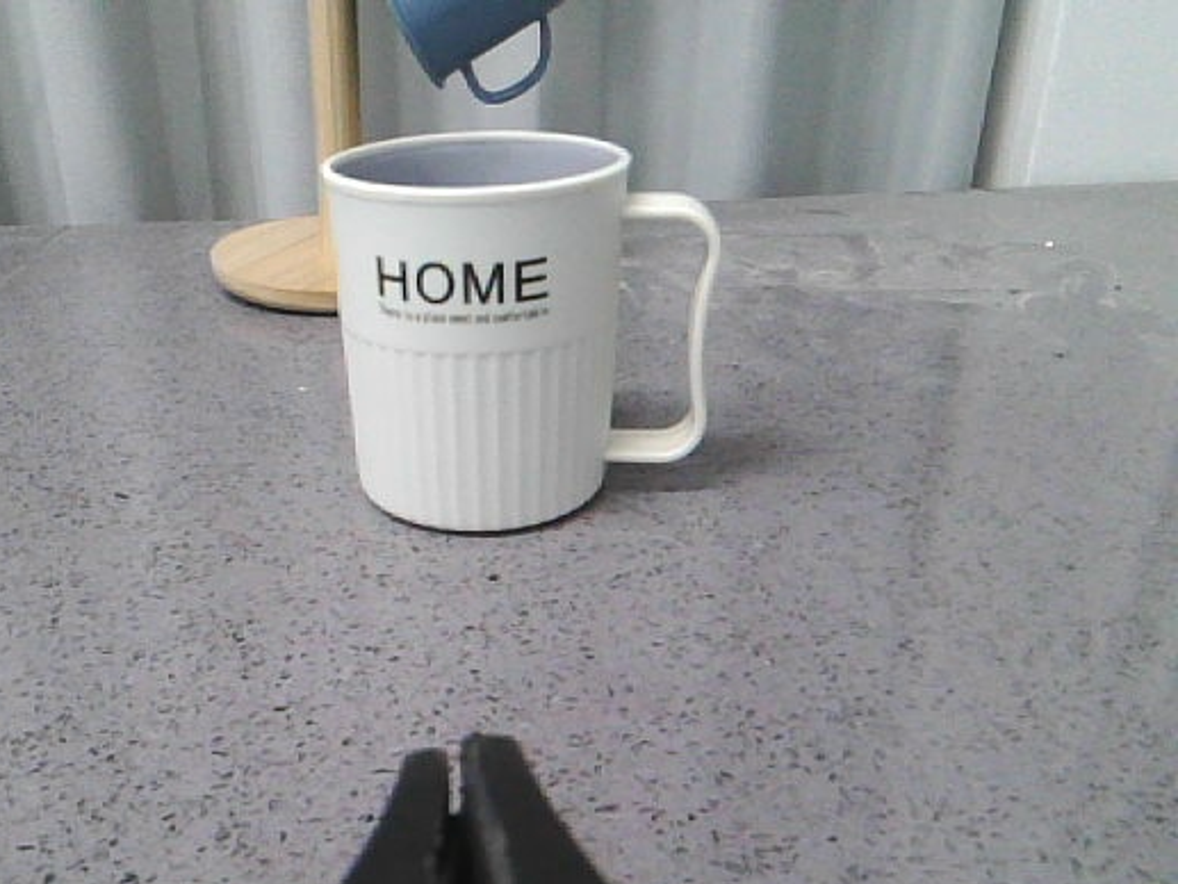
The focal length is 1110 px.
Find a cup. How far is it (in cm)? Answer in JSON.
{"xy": [477, 240], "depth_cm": 26.0}
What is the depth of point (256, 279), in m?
0.49
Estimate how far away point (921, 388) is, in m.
0.39
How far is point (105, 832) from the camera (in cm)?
21.1
